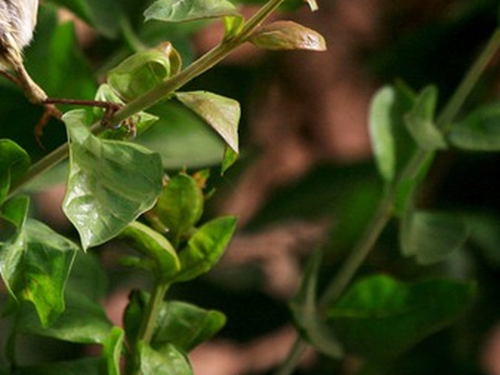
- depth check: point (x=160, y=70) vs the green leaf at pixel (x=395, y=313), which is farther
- The green leaf at pixel (x=395, y=313)
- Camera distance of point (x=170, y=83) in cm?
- Approx. 49.5 centimetres
